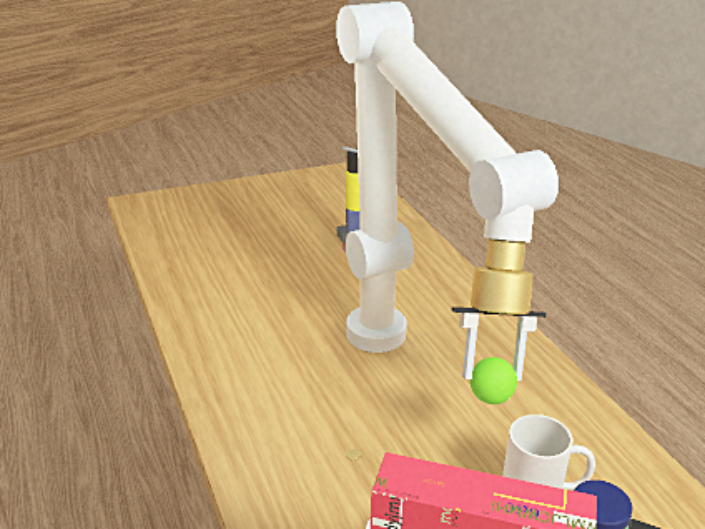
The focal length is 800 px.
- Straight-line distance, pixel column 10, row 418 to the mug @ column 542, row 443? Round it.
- Going straight from pixel column 10, row 418 to the mug @ column 542, row 443 covers 172 centimetres.
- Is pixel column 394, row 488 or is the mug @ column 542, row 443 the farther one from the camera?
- Between pixel column 394, row 488 and the mug @ column 542, row 443, the more distant from the lens is the mug @ column 542, row 443.
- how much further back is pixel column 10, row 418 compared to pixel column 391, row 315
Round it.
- The depth gap between pixel column 391, row 315 and the farther pixel column 10, row 418 is 94 centimetres.
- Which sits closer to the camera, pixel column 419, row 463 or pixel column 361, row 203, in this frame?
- In this photo, of pixel column 419, row 463 and pixel column 361, row 203, the one closer to the camera is pixel column 419, row 463.
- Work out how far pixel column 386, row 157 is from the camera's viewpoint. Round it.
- Measured from the camera, pixel column 386, row 157 is 118 centimetres away.
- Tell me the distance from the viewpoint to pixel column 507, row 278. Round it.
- The range from the camera to pixel column 507, row 278 is 98 centimetres.
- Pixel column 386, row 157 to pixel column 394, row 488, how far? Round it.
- The segment joining pixel column 386, row 157 and pixel column 394, row 488 has a length of 60 centimetres.
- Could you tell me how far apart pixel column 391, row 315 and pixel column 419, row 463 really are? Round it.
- The vector from pixel column 391, row 315 to pixel column 419, row 463 has a length of 60 centimetres.
